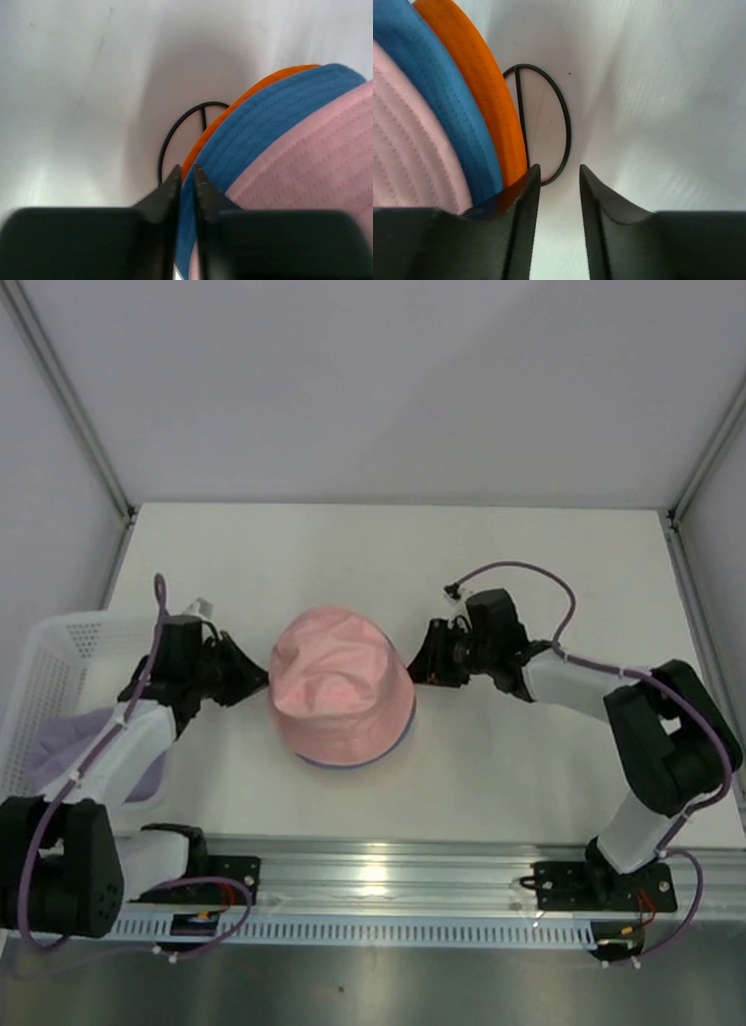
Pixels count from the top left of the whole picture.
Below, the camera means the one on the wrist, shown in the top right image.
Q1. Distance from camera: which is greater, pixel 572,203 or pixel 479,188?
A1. pixel 572,203

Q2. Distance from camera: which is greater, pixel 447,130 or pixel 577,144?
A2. pixel 577,144

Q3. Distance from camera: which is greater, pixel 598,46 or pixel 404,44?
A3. pixel 598,46

